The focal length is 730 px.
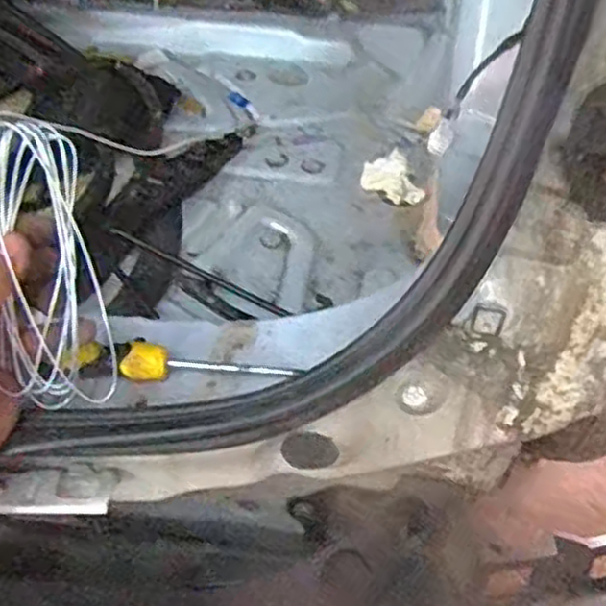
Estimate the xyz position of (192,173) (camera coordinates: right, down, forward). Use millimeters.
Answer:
(-145, -168, 963)

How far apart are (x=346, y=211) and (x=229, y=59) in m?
0.47

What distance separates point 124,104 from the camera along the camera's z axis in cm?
101.5

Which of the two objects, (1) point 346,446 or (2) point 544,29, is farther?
(1) point 346,446

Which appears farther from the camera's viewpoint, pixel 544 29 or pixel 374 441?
pixel 374 441

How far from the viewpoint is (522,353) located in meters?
0.48

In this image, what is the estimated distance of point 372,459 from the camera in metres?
0.50

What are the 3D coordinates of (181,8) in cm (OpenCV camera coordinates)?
(-22.0, -52.8, 134.2)

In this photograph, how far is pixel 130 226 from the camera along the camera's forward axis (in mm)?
873

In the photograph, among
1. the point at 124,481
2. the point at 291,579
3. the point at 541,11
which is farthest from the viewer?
the point at 291,579

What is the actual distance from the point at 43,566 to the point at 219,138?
68.7cm

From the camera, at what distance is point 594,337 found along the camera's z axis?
0.48m

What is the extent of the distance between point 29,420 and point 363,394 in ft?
0.67

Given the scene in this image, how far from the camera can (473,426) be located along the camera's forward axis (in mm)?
498

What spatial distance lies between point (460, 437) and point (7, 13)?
105.5cm

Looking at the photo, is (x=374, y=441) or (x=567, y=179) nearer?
(x=567, y=179)

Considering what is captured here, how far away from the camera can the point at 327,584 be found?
0.56 metres

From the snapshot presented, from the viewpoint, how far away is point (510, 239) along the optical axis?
44.7 centimetres

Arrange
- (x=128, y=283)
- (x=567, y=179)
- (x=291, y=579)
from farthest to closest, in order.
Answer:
(x=128, y=283), (x=291, y=579), (x=567, y=179)

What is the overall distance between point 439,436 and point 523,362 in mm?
76

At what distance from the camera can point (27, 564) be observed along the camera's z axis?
48.3cm

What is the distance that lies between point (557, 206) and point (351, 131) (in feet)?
2.25

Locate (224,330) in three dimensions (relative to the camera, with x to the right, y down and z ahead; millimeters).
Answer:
(-57, 21, 526)
